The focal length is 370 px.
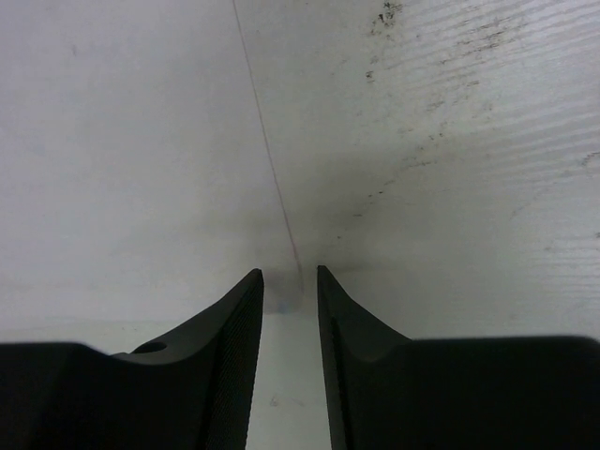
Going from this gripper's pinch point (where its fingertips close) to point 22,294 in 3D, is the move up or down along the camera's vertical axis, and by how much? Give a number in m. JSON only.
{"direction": "down", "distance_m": 0.025}

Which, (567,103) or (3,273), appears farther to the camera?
(3,273)

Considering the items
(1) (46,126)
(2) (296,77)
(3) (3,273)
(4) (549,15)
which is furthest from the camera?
(3) (3,273)

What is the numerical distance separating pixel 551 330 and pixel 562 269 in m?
0.022

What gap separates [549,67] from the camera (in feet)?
0.342

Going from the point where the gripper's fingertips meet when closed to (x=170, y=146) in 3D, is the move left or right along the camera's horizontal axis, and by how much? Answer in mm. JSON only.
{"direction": "left", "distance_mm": 53}

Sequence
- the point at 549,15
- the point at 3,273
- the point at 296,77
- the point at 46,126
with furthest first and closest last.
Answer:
the point at 3,273 → the point at 46,126 → the point at 296,77 → the point at 549,15

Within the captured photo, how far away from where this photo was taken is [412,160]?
125 millimetres

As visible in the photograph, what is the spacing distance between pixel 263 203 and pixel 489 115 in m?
0.087

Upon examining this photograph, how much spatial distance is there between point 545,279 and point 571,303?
0.011m

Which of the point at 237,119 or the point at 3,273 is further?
the point at 3,273

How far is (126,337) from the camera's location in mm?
211

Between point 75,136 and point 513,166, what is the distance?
19.2 cm

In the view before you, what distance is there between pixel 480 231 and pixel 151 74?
143 millimetres

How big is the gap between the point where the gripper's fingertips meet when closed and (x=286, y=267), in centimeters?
0.8

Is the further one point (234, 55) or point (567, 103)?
point (234, 55)

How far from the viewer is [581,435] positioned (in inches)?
1.13

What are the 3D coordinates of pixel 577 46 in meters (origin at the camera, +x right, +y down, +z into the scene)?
(0.076, -0.050, 0.101)

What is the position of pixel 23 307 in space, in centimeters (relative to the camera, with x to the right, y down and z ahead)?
(-18.6, 5.3, 24.4)

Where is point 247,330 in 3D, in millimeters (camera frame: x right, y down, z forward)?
(-16, 30, 107)

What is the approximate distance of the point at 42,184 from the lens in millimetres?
200

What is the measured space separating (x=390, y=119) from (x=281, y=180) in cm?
4.7

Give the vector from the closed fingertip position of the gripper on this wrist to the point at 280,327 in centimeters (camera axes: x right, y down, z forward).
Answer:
(-0.4, 2.6, 1.8)

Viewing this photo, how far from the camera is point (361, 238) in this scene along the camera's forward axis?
14.0 cm

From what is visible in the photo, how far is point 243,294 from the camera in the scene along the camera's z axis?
0.114 meters

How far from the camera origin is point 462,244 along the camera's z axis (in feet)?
0.417

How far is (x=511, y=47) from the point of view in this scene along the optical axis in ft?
0.348
